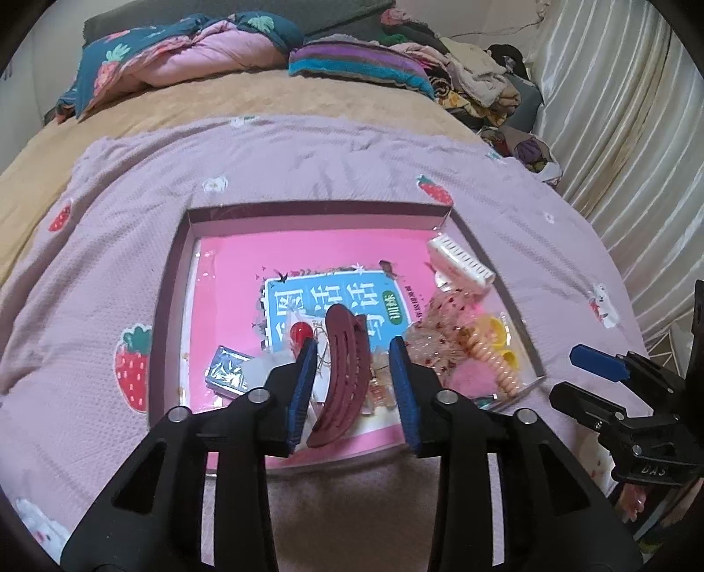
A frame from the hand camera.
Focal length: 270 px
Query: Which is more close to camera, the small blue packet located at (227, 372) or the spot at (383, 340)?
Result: The small blue packet located at (227, 372).
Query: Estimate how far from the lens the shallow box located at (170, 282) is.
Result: 19 centimeters.
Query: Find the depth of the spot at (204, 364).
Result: 18 centimeters.
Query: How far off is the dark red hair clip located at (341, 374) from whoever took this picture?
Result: 17 centimeters.
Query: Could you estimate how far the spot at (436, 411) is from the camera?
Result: 7 centimeters.
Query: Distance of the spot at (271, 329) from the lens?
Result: 21 centimeters.
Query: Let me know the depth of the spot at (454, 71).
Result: 117 centimeters.
